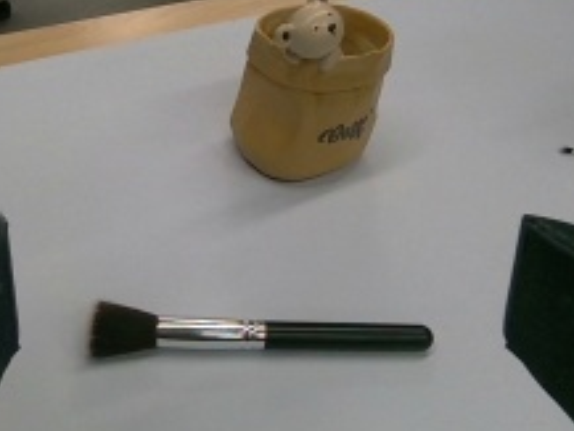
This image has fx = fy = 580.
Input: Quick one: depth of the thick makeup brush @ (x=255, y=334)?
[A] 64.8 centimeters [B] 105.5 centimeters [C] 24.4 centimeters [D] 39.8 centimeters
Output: C
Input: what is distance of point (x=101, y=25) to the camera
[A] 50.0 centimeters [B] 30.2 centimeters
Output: A
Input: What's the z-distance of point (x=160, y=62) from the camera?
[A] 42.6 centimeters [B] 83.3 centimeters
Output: A
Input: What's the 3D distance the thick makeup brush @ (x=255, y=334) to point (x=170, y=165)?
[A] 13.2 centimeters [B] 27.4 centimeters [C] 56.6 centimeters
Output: A
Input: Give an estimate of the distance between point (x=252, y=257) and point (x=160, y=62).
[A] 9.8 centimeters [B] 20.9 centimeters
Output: B
